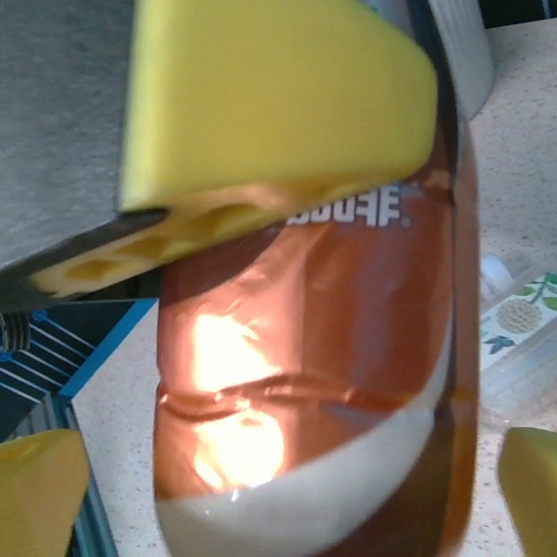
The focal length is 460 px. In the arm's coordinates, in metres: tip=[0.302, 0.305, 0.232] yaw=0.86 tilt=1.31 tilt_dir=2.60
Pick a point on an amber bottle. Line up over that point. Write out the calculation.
Amber bottle: pixel (305, 348)
Where the gripper would land: (290, 451)
Error right in the image ≈ 0.023 m
Error up in the image ≈ -0.004 m
Image right, in the arm's axes = (cos(yaw), sin(yaw)) = (cos(0.86), sin(0.86)) = (0.652, 0.758)
Image up, in the arm's axes = (-sin(yaw), cos(yaw)) = (-0.758, 0.652)
Move = error right × image right + error up × image up = 0.023 × (0.652, 0.758) + (-0.004) × (-0.758, 0.652) = (0.018, 0.015) m
Goal = tip + move = (0.302, 0.305) + (0.018, 0.015) = (0.320, 0.320) m
Distance to move = √(0.018² + 0.015²) = 0.023 m
Lined up already (within 0.02 m)? 0.023 ≥ 0.02, so no
